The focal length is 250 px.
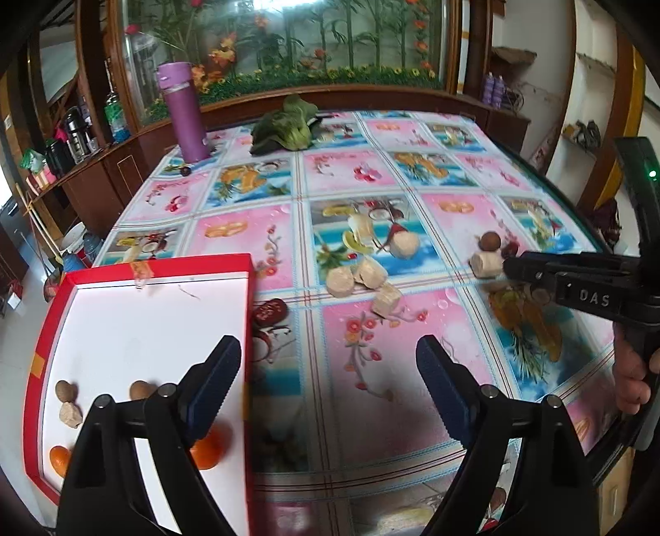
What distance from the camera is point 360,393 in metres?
0.158

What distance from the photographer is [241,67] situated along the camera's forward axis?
90.9 cm

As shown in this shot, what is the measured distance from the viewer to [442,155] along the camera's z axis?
0.405 metres

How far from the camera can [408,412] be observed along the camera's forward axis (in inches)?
5.74

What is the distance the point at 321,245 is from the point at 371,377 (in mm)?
138

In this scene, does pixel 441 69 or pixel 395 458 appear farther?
pixel 441 69

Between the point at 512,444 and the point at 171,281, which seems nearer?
the point at 512,444

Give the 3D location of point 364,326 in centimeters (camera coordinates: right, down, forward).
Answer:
(2.9, 4.3, 19.2)

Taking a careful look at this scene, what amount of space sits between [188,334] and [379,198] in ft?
0.850

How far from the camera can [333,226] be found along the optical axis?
271 millimetres

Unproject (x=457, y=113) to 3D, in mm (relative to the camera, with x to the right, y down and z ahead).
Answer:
(762, -928, 1125)

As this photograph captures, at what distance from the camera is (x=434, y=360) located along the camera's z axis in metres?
0.091

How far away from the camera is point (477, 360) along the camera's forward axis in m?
0.165

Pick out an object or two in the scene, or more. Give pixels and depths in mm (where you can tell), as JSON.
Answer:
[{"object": "red-rimmed white tray", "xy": [151, 330], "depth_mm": 182}, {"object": "pale chunk", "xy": [70, 414]}]

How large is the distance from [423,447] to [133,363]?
233mm

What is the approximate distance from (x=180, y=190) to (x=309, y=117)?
25.6 centimetres

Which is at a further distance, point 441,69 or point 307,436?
point 441,69

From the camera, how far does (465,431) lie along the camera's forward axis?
6.0 cm
